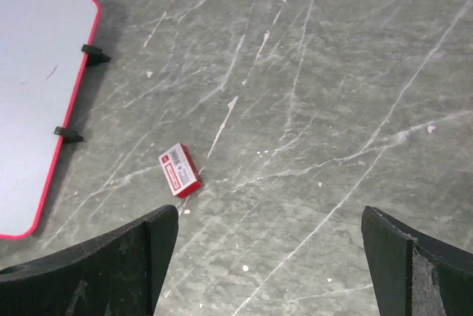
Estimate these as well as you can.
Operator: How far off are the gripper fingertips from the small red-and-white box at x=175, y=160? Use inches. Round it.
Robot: 12 inches
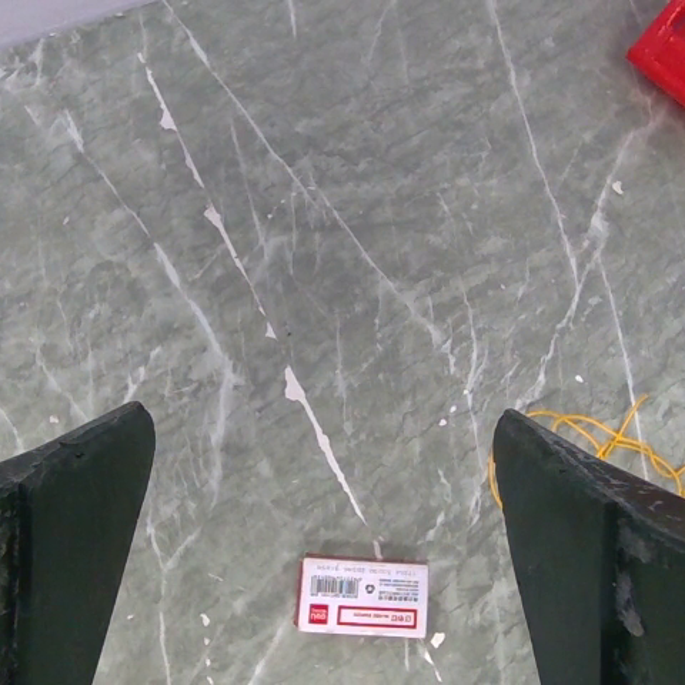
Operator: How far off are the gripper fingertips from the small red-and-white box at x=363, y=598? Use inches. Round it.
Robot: 8 inches
